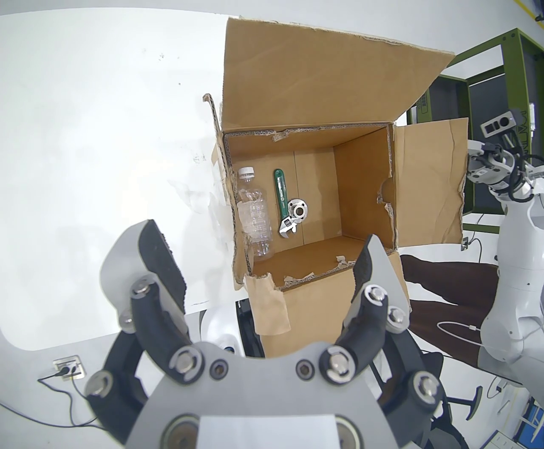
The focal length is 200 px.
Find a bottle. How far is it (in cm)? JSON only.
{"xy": [252, 205], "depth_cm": 39.8}
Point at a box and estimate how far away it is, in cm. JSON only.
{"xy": [312, 103], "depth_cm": 25.3}
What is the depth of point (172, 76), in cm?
36.5
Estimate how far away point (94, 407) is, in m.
0.058
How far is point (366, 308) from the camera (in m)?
0.078
